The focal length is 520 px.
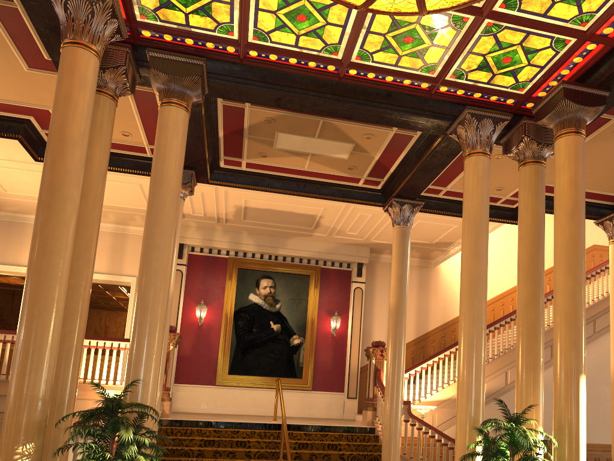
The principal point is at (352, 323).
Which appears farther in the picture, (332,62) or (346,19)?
(332,62)

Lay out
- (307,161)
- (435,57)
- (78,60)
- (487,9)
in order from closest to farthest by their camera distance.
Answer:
(78,60) < (487,9) < (435,57) < (307,161)

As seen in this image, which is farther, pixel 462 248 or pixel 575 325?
pixel 462 248

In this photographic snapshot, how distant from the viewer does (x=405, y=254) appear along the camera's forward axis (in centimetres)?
994

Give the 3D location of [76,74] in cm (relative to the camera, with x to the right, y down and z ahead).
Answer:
(-269, -243, 510)

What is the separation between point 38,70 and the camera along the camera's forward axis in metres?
7.00

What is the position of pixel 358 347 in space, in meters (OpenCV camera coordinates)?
(0.29, 0.68, 14.48)

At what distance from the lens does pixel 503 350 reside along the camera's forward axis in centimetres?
1281

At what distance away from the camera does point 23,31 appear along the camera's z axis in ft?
20.5

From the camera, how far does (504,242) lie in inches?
643

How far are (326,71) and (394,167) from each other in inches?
113

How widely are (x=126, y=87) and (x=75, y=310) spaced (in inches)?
108

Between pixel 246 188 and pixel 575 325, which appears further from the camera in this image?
pixel 246 188

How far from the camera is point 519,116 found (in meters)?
7.38

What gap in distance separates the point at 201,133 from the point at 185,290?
6553 mm

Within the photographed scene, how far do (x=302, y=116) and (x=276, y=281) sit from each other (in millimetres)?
6928

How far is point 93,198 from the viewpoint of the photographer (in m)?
5.81

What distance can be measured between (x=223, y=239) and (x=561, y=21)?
9916 millimetres

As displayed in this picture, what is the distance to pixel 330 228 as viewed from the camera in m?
13.2

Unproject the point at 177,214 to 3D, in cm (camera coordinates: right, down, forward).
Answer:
(-201, -127, 609)

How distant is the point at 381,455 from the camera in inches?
377

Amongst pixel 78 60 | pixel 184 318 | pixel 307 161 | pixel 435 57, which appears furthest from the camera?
pixel 184 318

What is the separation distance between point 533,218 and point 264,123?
14.2ft
